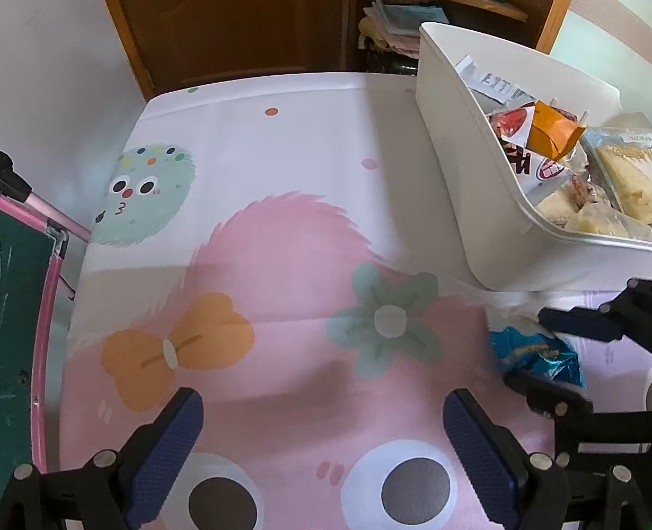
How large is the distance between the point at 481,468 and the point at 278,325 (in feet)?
0.461

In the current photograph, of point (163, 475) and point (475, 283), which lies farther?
point (475, 283)

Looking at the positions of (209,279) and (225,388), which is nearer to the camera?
(225,388)

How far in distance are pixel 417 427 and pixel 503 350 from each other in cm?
7.0

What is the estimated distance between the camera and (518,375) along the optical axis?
0.155 meters

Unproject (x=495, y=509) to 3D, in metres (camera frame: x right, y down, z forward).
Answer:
(0.046, 0.062, 0.059)

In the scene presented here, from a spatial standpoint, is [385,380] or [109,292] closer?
[385,380]

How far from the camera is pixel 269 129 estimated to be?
0.274 metres

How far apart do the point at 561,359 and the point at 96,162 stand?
1235 millimetres

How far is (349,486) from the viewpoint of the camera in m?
0.147

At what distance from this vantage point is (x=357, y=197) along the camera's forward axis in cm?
23.5

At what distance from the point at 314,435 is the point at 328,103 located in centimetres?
28.4

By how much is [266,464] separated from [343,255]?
13.6 centimetres

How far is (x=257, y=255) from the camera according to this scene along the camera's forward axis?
0.698 feet

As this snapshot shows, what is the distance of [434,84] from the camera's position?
8.98 inches

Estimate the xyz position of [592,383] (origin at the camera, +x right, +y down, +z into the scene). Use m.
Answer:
(0.198, 0.079, 0.168)

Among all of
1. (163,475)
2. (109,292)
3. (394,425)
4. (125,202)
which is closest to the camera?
(163,475)

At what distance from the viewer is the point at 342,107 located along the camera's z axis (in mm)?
289

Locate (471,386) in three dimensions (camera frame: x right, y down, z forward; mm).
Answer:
(88, 70, 173)

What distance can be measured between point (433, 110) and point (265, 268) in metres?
0.190

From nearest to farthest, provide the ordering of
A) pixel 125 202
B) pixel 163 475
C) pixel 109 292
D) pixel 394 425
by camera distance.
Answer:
pixel 163 475
pixel 394 425
pixel 109 292
pixel 125 202

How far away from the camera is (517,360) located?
16.4 centimetres

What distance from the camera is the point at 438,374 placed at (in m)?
0.176
